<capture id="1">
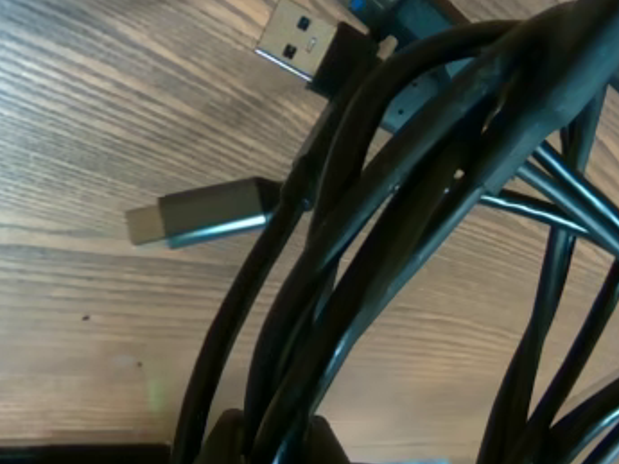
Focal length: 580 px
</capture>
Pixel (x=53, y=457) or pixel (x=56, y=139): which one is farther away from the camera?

pixel (x=53, y=457)

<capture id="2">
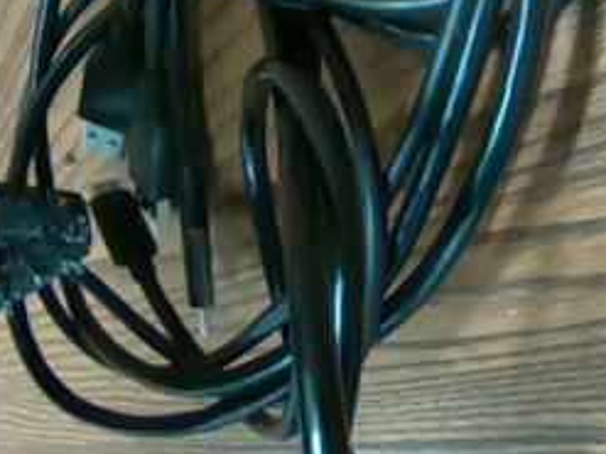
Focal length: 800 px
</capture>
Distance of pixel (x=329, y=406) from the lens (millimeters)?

around 94 mm

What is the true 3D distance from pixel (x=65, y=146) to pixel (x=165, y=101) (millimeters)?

around 76 mm

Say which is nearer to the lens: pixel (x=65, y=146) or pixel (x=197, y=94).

pixel (x=197, y=94)

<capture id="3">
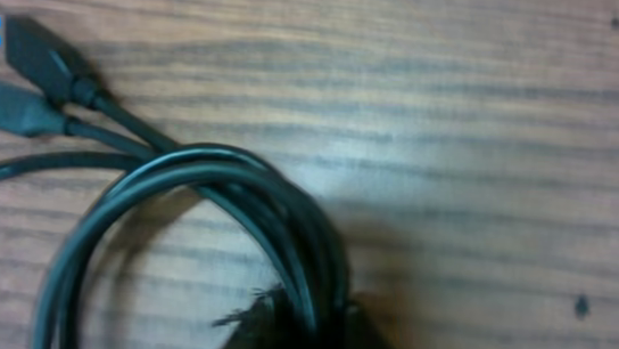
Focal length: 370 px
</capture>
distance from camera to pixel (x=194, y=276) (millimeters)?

around 104 mm

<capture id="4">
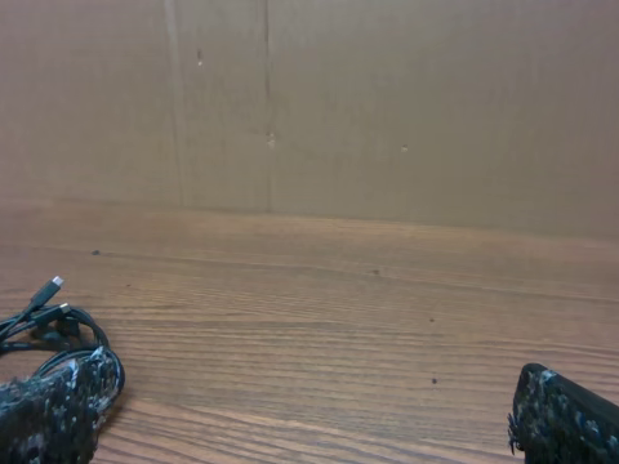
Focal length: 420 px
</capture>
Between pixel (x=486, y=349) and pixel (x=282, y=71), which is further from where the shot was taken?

pixel (x=282, y=71)

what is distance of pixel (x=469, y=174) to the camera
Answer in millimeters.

around 584 mm

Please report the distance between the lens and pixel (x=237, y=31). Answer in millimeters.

around 566 mm

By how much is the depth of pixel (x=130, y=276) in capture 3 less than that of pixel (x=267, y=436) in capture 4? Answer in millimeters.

190 mm

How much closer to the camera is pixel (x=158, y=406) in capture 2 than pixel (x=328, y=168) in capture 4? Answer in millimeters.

346 mm

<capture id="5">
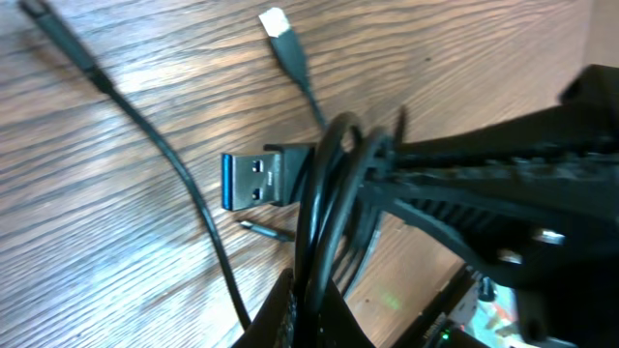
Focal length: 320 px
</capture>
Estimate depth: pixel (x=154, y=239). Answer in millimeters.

around 166 mm

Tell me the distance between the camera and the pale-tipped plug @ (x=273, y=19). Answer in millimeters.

around 178 mm

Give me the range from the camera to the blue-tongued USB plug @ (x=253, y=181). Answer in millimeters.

around 104 mm

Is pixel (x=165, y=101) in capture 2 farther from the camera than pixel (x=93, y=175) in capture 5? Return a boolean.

true

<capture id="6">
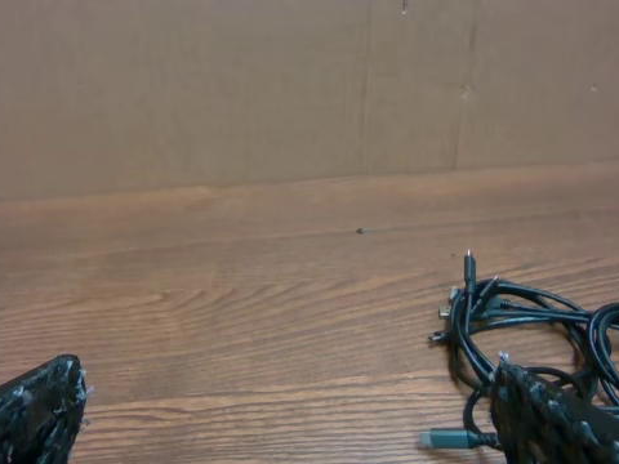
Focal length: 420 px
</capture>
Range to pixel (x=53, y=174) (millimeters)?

around 579 mm

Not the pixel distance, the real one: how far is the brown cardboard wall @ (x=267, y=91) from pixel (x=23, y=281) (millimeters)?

around 370 mm

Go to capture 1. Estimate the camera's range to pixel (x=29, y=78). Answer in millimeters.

around 190 mm

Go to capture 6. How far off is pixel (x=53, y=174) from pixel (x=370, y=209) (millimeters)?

around 446 mm

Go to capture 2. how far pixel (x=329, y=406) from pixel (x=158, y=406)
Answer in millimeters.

around 189 mm

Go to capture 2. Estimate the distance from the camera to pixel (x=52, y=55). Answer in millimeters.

around 221 mm

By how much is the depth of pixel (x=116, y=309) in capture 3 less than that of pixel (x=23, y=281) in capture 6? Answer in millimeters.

311 mm

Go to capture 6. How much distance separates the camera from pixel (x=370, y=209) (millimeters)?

around 540 mm

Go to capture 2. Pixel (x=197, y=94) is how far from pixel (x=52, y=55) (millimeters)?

around 49 mm

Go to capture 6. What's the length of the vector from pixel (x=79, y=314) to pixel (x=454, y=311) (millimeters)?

around 325 mm

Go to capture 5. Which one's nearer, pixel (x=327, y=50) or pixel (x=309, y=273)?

pixel (x=309, y=273)

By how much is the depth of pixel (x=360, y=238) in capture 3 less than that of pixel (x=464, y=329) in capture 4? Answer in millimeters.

298 mm

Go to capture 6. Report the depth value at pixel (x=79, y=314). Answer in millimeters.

around 371 mm

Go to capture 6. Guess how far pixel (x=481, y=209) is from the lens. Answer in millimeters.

around 534 mm

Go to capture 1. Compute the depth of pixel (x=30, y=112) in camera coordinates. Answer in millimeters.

around 200 mm

